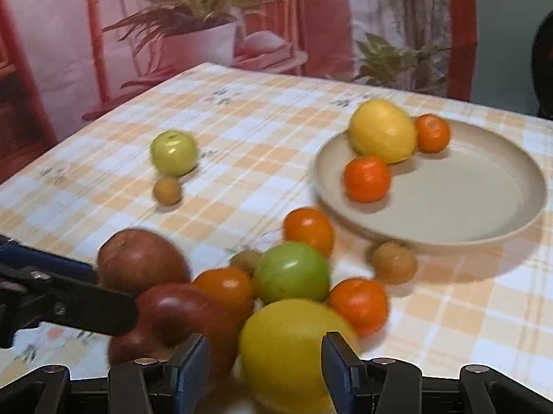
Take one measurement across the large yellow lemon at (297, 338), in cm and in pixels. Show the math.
Actual size ≈ 5.6 cm
Edge pixels: (270, 409), (313, 301)
Apparent size = √((313 - 270)² + (409 - 301)²) = 116 px
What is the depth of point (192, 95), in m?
0.598
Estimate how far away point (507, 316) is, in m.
0.233
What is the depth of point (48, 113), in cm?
69.9
